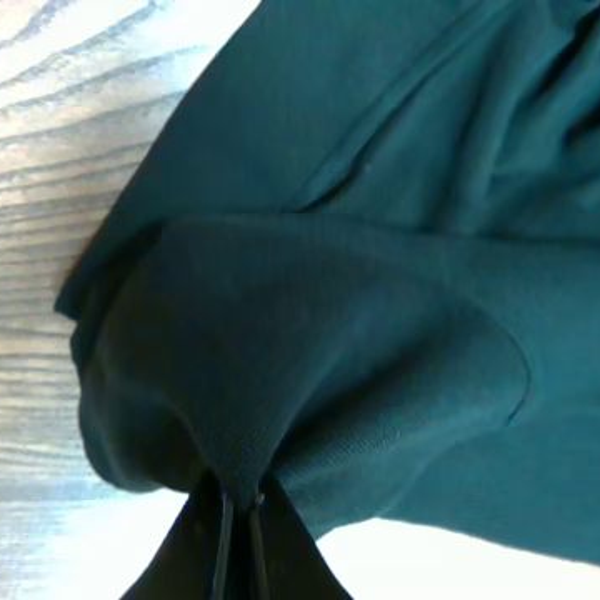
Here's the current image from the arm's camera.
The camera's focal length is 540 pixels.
You're trying to reach the fabric at pixel (377, 317). Move left or right?
A: left B: right
B
